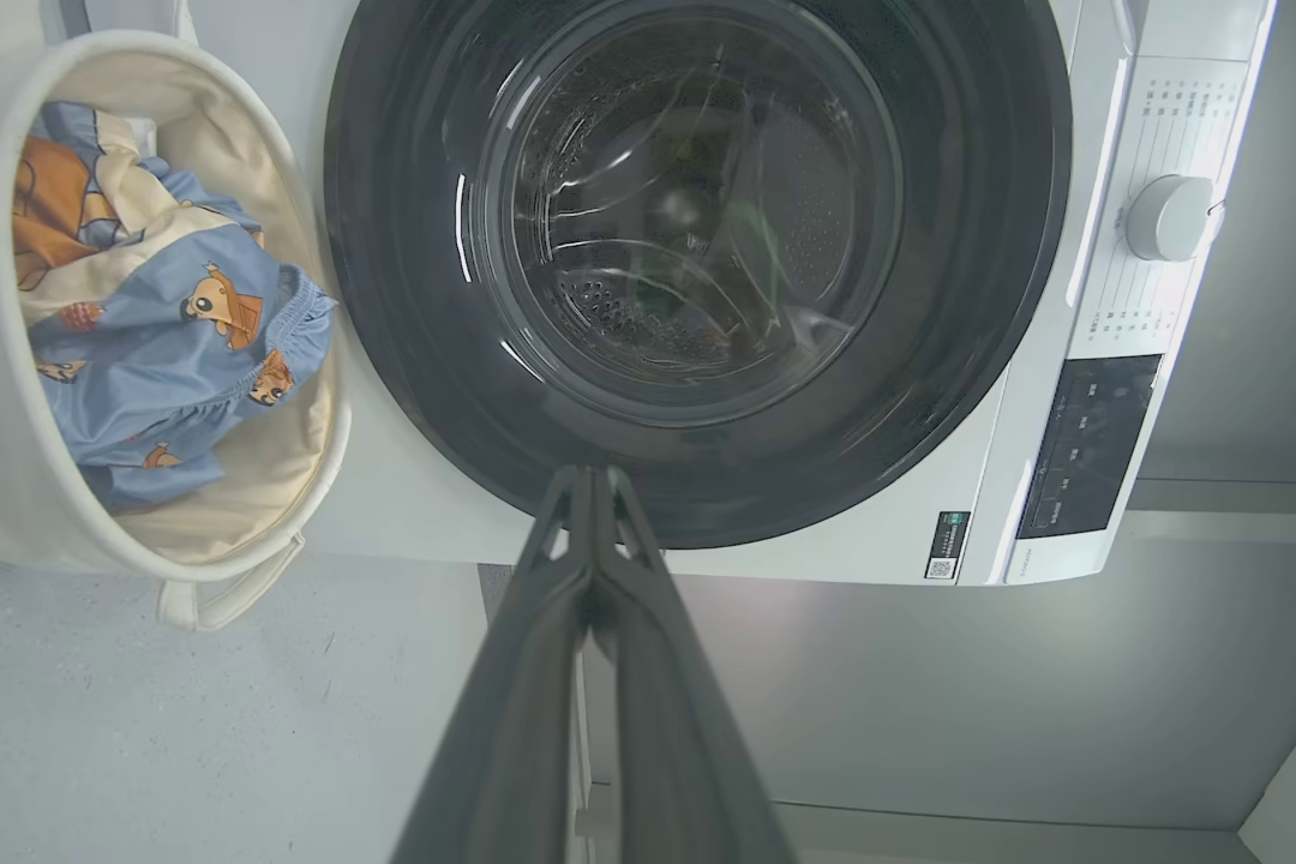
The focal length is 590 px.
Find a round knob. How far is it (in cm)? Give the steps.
Pixel: (1169, 219)
Edge pixels: (1153, 261), (1174, 174)
Size in the image = √((1174 - 1153)² + (261 - 174)²) = 89 px
Physical size ≈ 5.5 cm
Distance from the camera = focal length × physical size / size in the image = 590 × 5.5 / 89 = 36.5 cm
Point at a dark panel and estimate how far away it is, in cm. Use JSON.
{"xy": [1086, 445], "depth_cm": 44.3}
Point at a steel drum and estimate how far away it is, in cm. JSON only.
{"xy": [684, 312], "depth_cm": 46.6}
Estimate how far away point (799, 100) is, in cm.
39.4
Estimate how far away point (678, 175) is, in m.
0.433
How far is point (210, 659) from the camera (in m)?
0.622
